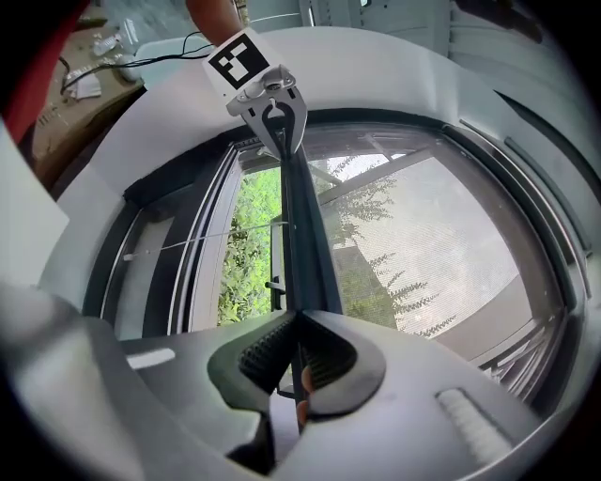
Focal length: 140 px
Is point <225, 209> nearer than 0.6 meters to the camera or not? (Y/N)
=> Y
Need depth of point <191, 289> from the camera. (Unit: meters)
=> About 0.159 meters
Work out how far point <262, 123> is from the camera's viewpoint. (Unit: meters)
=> About 0.180 meters
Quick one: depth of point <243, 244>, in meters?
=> About 0.587 meters
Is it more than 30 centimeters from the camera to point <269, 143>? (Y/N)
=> N
